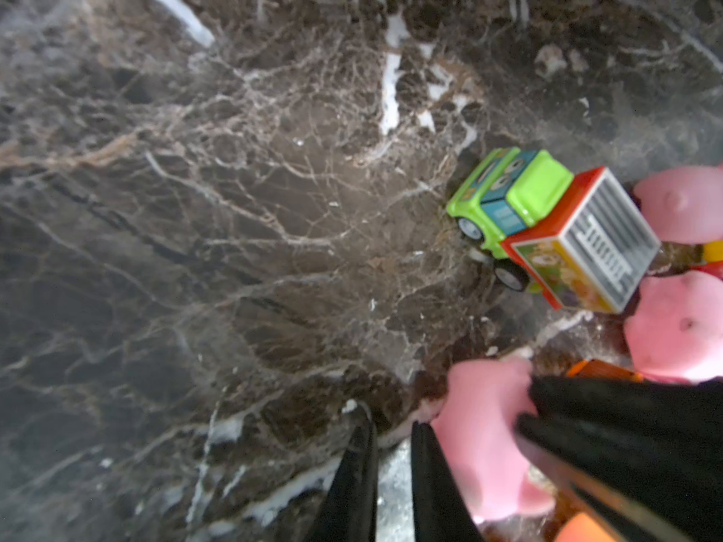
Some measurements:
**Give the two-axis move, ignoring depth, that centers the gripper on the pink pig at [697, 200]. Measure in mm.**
right by 117 mm, up by 55 mm

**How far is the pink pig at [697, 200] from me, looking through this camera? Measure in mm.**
118 mm

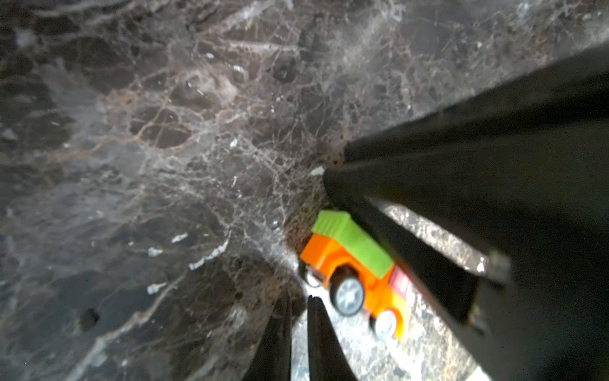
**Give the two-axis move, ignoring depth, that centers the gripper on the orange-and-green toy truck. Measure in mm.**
right by 20 mm, up by 24 mm

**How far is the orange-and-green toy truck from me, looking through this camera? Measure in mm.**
83 mm

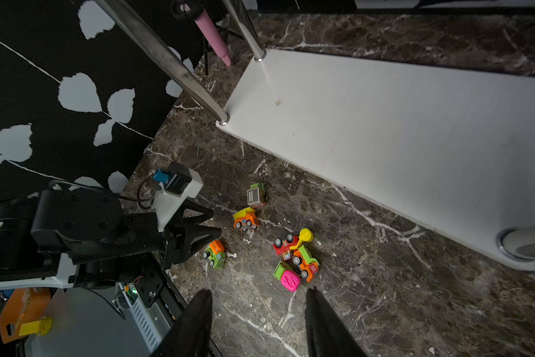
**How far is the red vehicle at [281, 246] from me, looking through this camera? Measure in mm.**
353 mm

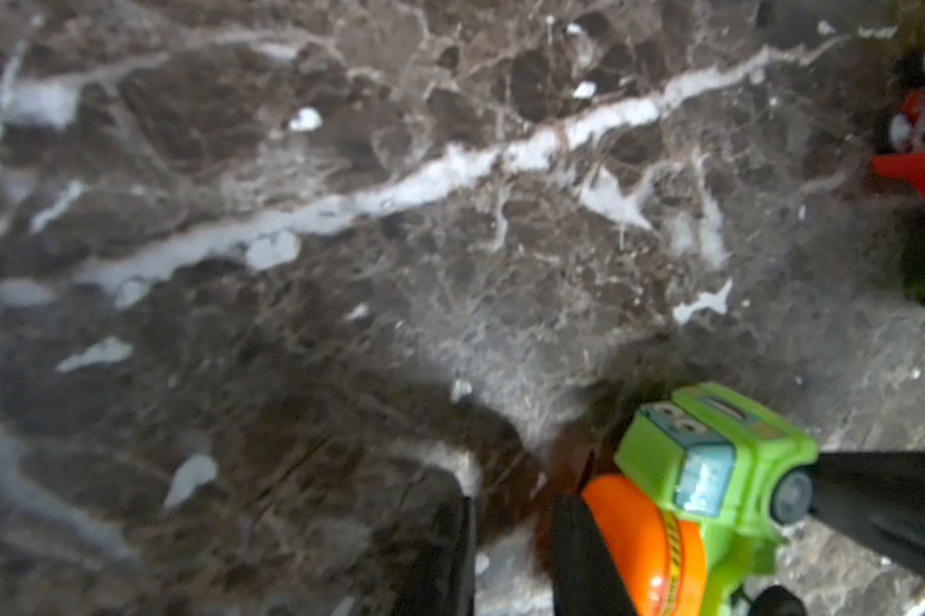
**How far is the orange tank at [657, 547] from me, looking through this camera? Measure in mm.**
89 mm

